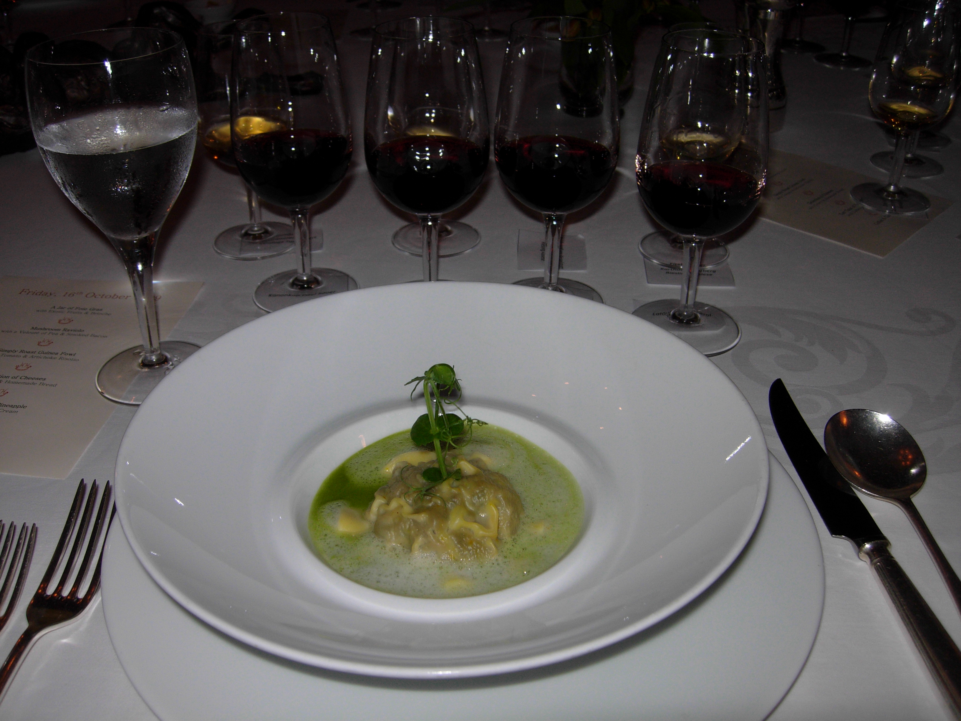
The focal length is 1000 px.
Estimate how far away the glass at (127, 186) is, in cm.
47.5
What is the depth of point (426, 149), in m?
0.51
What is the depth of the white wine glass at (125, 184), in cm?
47.5
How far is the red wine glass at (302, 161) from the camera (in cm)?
55.7
